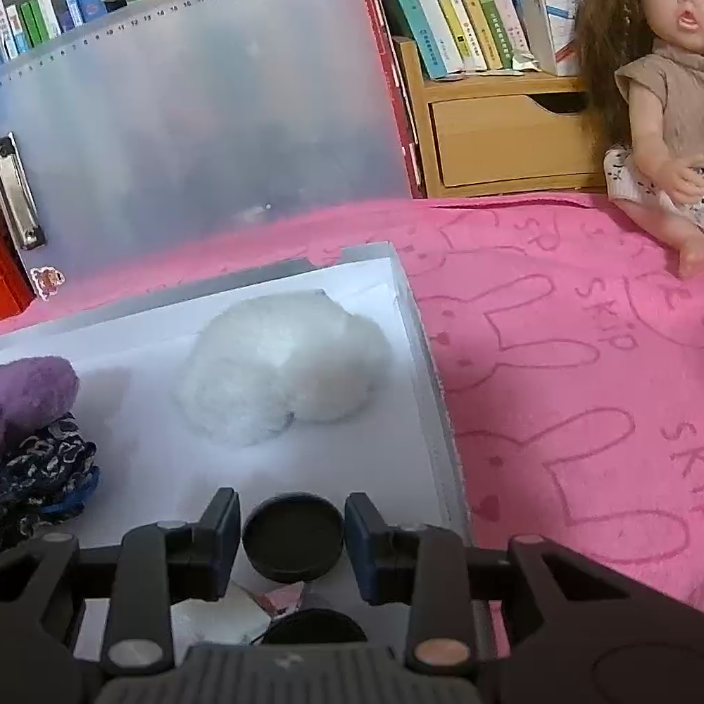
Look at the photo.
Measure the straight-line distance from the black round disc at [295, 536] to the doll at [690, 66]. Measure in inches.
approx 14.6 inches
nearer the camera? the white plush toy or the black round disc at [295, 536]
Going with the black round disc.
What is the maximum extent of the white plush toy, in inches?
Roughly 3.7 inches at its longest.
